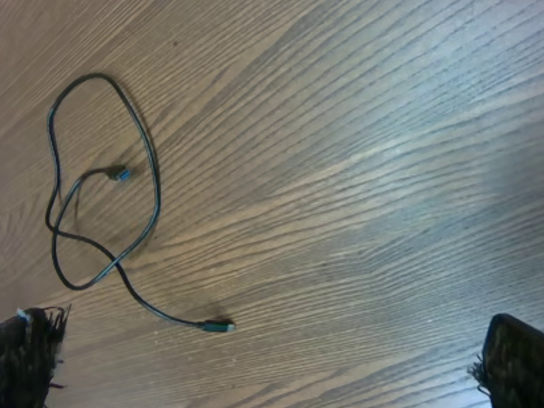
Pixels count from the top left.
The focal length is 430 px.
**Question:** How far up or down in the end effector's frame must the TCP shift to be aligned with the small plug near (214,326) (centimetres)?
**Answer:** down: 24

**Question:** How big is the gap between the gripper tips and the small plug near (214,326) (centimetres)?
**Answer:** 36

